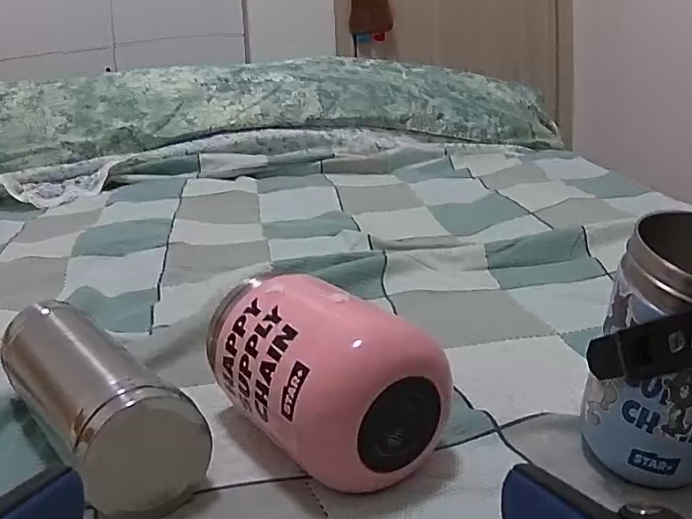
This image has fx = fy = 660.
[request] Scanning the image from left to right, is the pink cup passed before the tall steel flask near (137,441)?
[reply] No.
[request] If the gripper were directly over the tall steel flask but should be over the pink cup, which way should it shift to correct the error, left or right?
[reply] Right.
